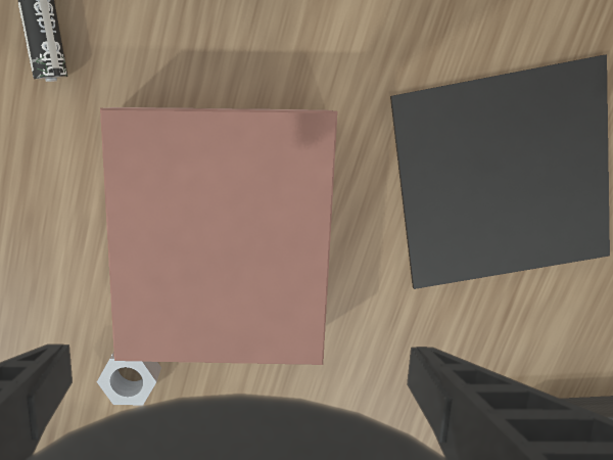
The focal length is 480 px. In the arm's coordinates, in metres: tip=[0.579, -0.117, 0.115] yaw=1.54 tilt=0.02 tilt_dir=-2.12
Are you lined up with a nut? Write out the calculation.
Nut: at (128, 387)
Where the gripper would land: (244, 273)
Gap right in the picture ≈ -0.059 m
Gap up in the picture ≈ -0.072 m
Picture right, in the arm's axes = (cos(yaw), sin(yaw)) = (cos(1.54), sin(1.54)) = (0.031, 1.000)
Picture up, in the arm's axes = (-sin(yaw), cos(yaw)) = (-1.000, 0.031)
Move = gap right × picture right + gap up × picture up = -0.059 × (0.031, 1.000) + (-0.072) × (-1.000, 0.031) = (0.070, -0.061) m
Goal = tip + move = (0.579, -0.117) + (0.070, -0.061) = (0.649, -0.178) m
Length of the move = √(0.070² + (-0.061)²) = 0.093 m
Lined up (within 0.02 m)? 0.093 ≥ 0.02, so no
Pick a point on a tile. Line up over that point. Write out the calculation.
Tile: at (505, 172)
Where the gripper would land: (244, 273)
Gap right in the picture ≈ 0.120 m
Gap up in the picture ≈ 0.042 m
Picture right, in the arm's axes = (cos(yaw), sin(yaw)) = (cos(1.54), sin(1.54)) = (0.031, 1.000)
Picture up, in the arm's axes = (-sin(yaw), cos(yaw)) = (-1.000, 0.031)
Move = gap right × picture right + gap up × picture up = 0.120 × (0.031, 1.000) + 0.042 × (-1.000, 0.031) = (-0.038, 0.121) m
Goal = tip + move = (0.579, -0.117) + (-0.038, 0.121) = (0.541, 0.004) m
Length of the move = √((-0.038)² + 0.121²) = 0.127 m
Already lined up (within 0.02 m)? 0.127 ≥ 0.02, so no
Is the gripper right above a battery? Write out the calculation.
Battery: at (40, 24)
Where the gripper would land: (244, 273)
Gap right in the picture ≈ -0.085 m
Gap up in the picture ≈ 0.101 m
Picture right, in the arm's axes = (cos(yaw), sin(yaw)) = (cos(1.54), sin(1.54)) = (0.031, 1.000)
Picture up, in the arm's axes = (-sin(yaw), cos(yaw)) = (-1.000, 0.031)
Move = gap right × picture right + gap up × picture up = -0.085 × (0.031, 1.000) + 0.101 × (-1.000, 0.031) = (-0.104, -0.082) m
Goal = tip + move = (0.579, -0.117) + (-0.104, -0.082) = (0.475, -0.199) m
Length of the move = √((-0.104)² + (-0.082)²) = 0.132 m
Lined up (within 0.02 m)? 0.132 ≥ 0.02, so no
